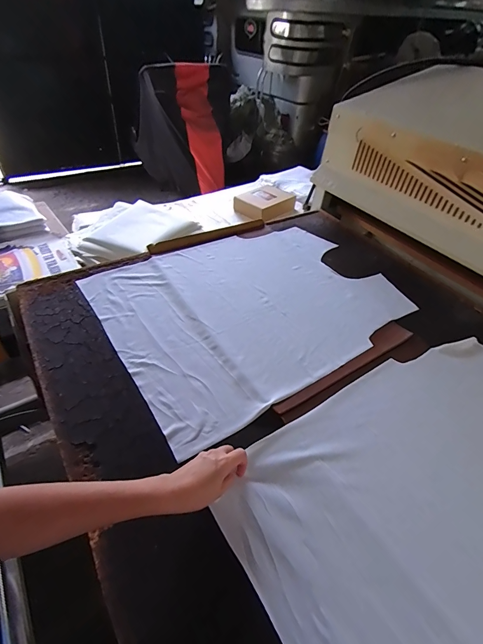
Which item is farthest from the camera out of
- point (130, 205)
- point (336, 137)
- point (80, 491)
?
point (130, 205)

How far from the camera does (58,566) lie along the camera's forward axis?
0.881 metres

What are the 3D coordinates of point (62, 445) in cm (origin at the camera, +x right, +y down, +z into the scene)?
(-29.1, 19.9, 52.8)

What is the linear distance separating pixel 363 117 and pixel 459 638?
1.212 metres

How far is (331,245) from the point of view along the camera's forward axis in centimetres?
105.2

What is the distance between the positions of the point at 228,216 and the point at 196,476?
4.851 ft

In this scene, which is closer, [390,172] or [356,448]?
[356,448]

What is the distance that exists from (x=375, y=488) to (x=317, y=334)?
0.337 metres

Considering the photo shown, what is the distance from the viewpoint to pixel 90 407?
0.576 meters

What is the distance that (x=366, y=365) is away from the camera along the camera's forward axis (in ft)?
2.296

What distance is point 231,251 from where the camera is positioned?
3.200 feet

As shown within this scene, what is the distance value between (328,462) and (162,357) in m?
0.371

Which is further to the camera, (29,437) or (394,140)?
(29,437)

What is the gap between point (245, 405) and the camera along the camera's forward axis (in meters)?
0.609

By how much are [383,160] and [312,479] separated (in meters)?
0.964

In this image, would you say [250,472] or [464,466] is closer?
[250,472]

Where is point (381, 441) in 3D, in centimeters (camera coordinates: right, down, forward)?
(24.9, 21.3, 57.8)

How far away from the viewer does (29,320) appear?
0.713 m

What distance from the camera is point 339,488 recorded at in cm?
51.8

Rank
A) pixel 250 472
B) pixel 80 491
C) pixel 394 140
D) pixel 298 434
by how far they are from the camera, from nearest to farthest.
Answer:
pixel 80 491 → pixel 250 472 → pixel 298 434 → pixel 394 140

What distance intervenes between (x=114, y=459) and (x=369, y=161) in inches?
43.48

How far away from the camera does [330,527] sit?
0.481m

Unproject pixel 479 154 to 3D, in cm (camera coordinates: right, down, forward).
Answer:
(59.8, -42.1, 81.8)
